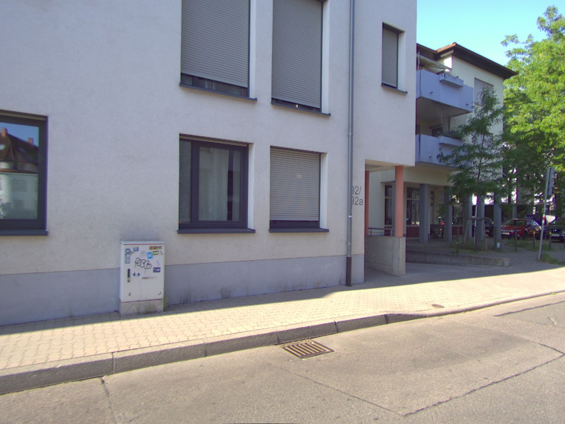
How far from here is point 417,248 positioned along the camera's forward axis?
13568mm

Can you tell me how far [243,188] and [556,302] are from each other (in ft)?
20.9

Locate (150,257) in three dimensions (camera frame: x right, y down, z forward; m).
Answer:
(-1.96, 0.65, 5.06)

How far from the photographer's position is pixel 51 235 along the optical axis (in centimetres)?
467

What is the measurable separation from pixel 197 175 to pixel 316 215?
2699mm

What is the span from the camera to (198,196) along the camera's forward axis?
20.5ft

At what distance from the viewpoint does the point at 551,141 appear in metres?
20.6

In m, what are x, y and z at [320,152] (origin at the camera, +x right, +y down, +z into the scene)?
(0.81, -1.21, 7.46)

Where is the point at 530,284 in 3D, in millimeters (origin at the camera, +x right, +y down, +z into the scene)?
(5904, 1656, 8568)

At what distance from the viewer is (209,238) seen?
5.93 m

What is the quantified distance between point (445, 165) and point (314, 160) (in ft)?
42.5

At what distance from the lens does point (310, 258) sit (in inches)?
280

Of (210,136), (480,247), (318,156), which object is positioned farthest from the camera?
(480,247)

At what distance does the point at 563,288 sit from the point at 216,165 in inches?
330

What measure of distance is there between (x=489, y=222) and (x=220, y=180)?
2087cm

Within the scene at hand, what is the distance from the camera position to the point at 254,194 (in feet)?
20.9

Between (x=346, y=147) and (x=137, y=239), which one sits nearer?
(x=137, y=239)

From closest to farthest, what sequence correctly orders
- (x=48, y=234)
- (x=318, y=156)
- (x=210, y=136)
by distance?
1. (x=48, y=234)
2. (x=210, y=136)
3. (x=318, y=156)

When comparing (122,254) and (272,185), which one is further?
(272,185)

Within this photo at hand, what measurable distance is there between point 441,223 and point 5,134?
18806 millimetres

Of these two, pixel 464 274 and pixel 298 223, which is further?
pixel 464 274

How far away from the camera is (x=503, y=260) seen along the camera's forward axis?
11.5 metres

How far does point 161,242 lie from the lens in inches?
204
